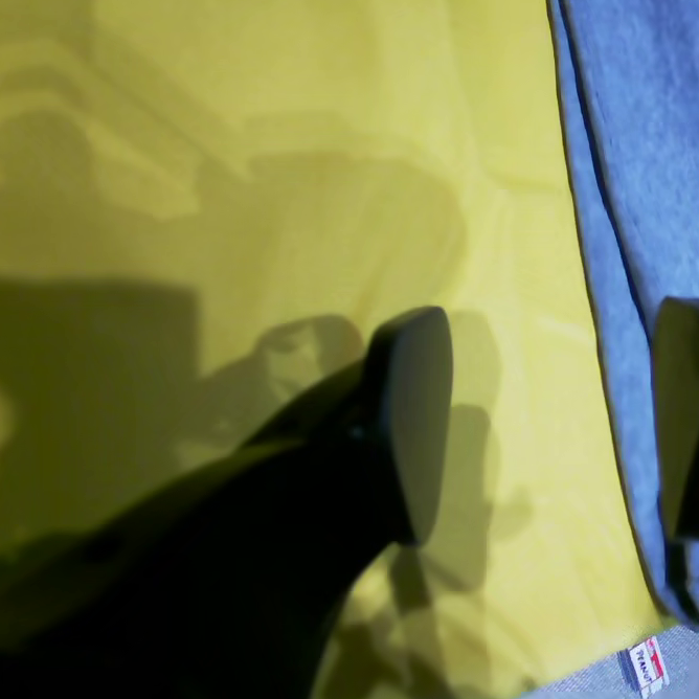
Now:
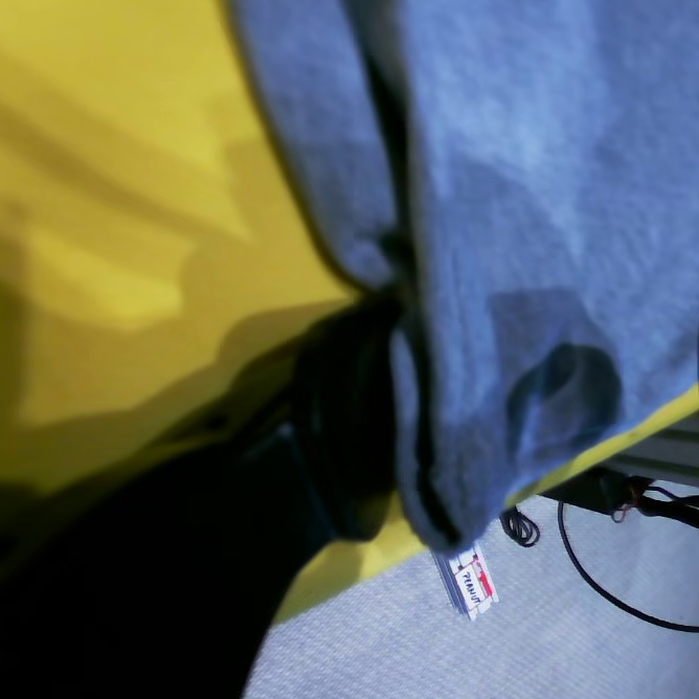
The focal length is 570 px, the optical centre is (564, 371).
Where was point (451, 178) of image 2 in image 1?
hidden
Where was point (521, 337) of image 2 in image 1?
out of view
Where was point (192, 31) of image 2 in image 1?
[584, 366]
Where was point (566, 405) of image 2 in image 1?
out of view
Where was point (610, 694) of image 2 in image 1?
out of view
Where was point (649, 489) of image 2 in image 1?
out of view
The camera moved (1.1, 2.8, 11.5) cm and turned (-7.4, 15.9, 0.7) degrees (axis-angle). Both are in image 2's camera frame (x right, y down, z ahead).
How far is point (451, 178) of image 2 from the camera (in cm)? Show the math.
Same point in image 1: hidden, so can't triangulate
Depth ≈ 11.5 cm
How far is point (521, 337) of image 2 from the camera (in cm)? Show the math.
Same point in image 1: out of view, so can't triangulate
Depth ≈ 12.7 cm
